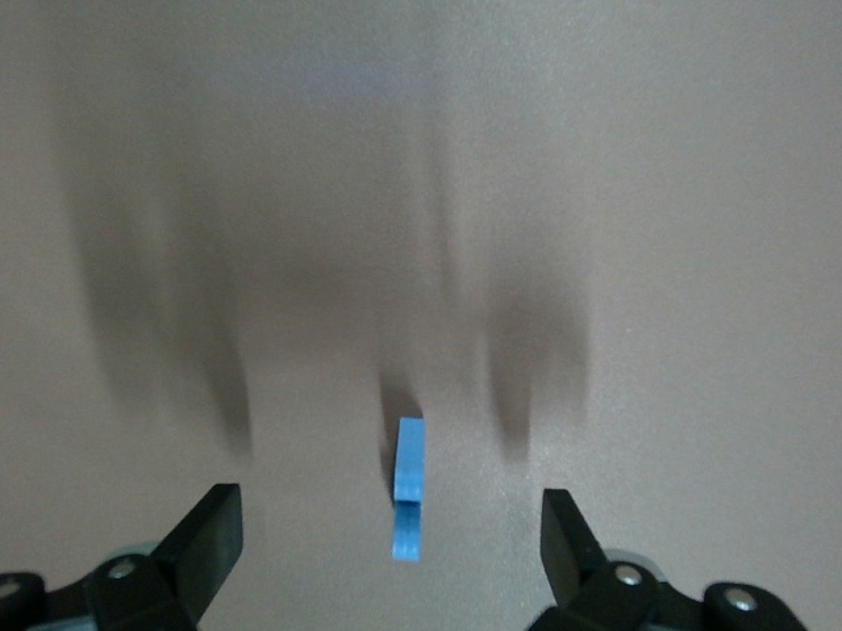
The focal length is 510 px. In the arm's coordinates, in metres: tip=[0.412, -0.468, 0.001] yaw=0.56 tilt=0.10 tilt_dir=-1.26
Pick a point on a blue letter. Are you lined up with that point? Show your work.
Blue letter: at (409, 489)
Going straight down, the gripper lands at: (393, 513)
Offset right in the picture ≈ 0.006 m
Offset up in the picture ≈ 0.017 m
Picture right, in the arm's axes = (cos(yaw), sin(yaw)) = (cos(0.56), sin(0.56)) = (0.847, 0.531)
Picture up, in the arm's axes = (-sin(yaw), cos(yaw)) = (-0.531, 0.847)
Move = offset right × picture right + offset up × picture up = 0.006 × (0.847, 0.531) + 0.017 × (-0.531, 0.847) = (-0.004, 0.018) m
Target = tip + move = (0.412, -0.468) + (-0.004, 0.018) = (0.408, -0.450) m
Distance to move = √((-0.004)² + 0.018²) = 0.018 m
Lined up (within 0.02 m)? 0.018 < 0.02, so yes
